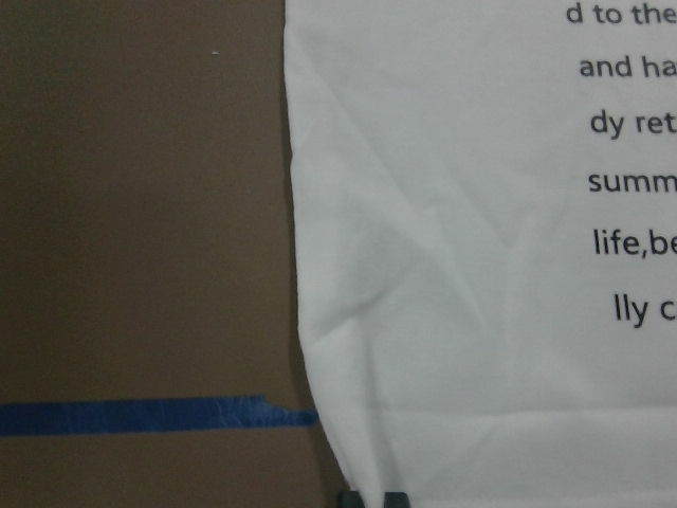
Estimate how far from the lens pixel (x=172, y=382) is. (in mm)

Roughly 156 millimeters

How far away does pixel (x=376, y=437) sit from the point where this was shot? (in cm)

Roughly 15.3 centimeters

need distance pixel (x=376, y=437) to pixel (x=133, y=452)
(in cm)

Roughly 7.5 centimeters

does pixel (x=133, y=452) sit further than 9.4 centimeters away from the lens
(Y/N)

Y

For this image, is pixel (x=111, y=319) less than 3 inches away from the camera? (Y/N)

N

